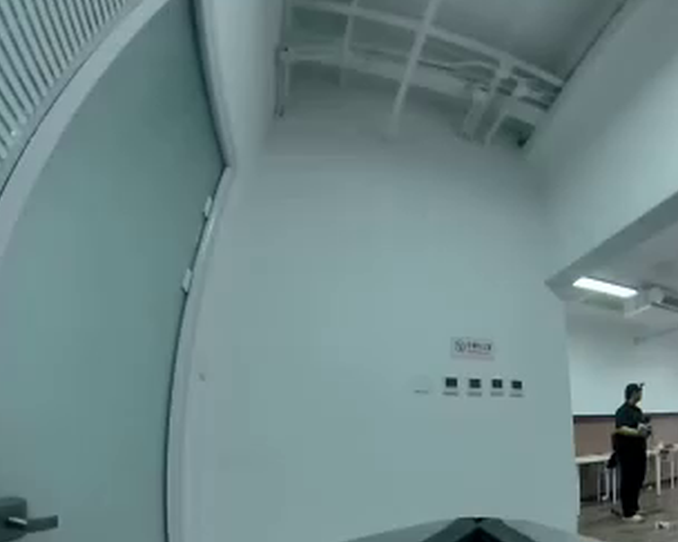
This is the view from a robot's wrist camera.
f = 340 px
Between pixel [451, 494] and pixel [576, 74], the object deeper in the scene is pixel [576, 74].
Of pixel [543, 268] and pixel [551, 400], the lower depth value goes to pixel [551, 400].
Looking through the camera, pixel [288, 130] is about 7 ft away.
The camera sees pixel [250, 413] at a depth of 5 ft.
The depth of pixel [674, 143] is 3 ft.
The estimated distance from pixel [543, 268] to pixel [250, 413] is 6 ft.
distance from pixel [576, 74] to pixel [674, 143] is roughly 4 ft
The actual distance between pixel [551, 400] and pixel [288, 130] is close to 7 ft.
